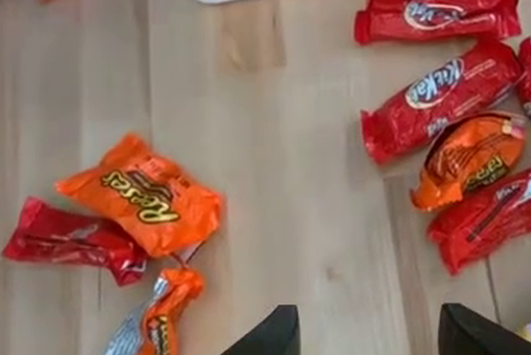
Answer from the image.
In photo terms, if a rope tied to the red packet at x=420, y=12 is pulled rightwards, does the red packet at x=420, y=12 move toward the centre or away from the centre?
Away from the centre.

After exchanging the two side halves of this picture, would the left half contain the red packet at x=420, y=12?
Yes.

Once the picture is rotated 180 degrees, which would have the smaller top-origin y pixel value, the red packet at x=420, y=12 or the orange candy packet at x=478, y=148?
The orange candy packet.

